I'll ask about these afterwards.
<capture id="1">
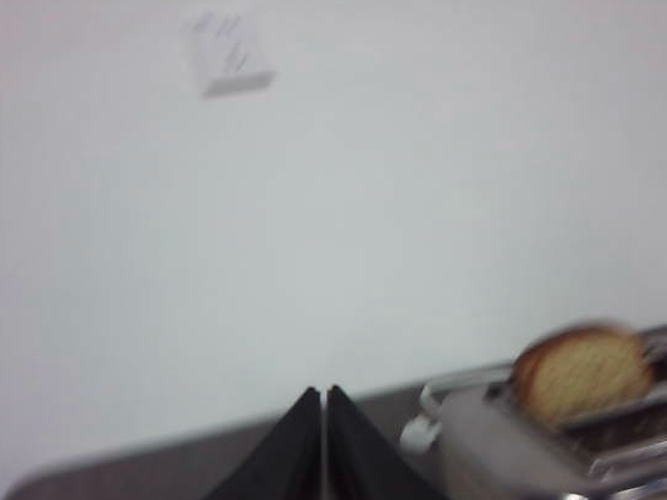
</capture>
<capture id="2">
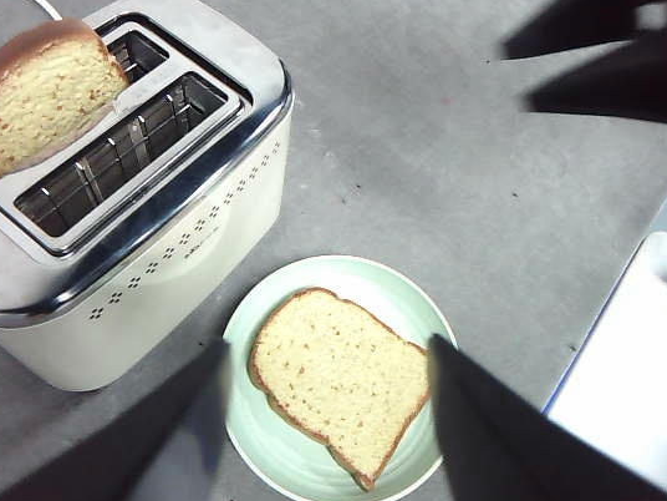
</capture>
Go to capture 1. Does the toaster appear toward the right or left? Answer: right
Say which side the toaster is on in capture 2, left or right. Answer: left
